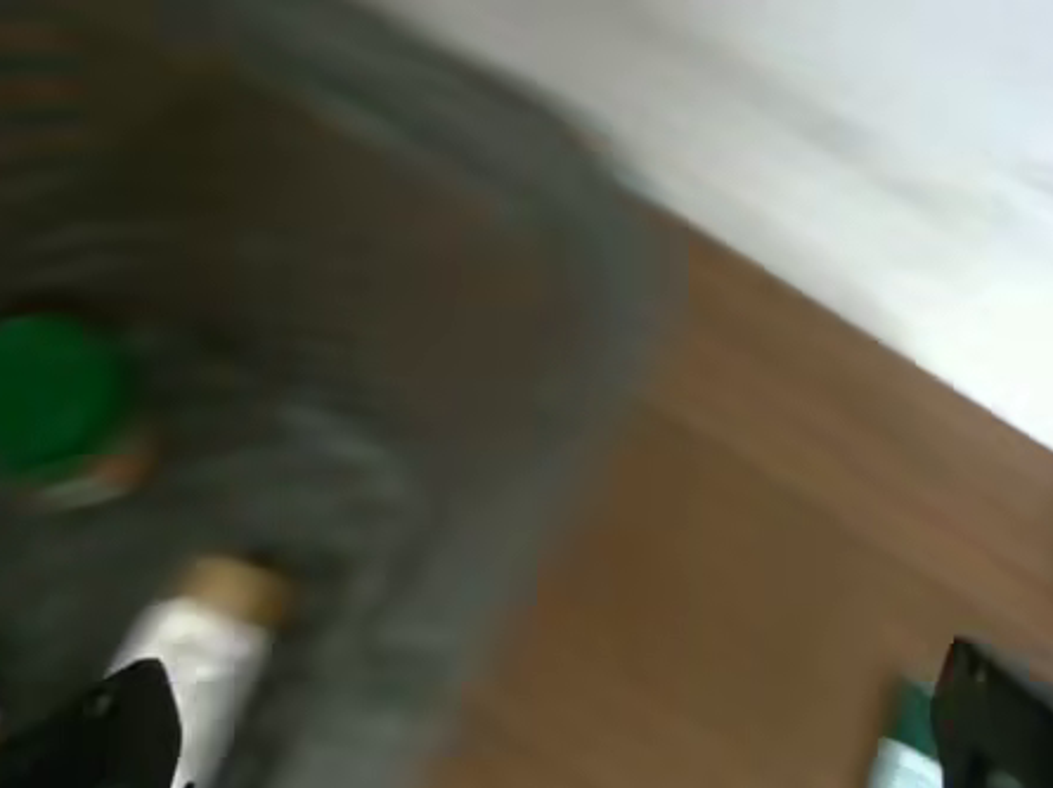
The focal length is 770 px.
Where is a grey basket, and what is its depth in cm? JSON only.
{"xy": [351, 237], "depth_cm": 30.2}
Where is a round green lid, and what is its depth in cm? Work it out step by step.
Pixel: (41, 377)
Edge pixels: (40, 315), (40, 476)
Size in pixels = 476 - 315 = 161 px
Real size ≈ 7.3 cm
Distance from the camera = focal length * real size / size in pixels = 770 * 7.3 / 161 = 34.9 cm
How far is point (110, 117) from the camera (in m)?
0.314
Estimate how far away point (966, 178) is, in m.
0.457
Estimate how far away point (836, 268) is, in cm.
55.9
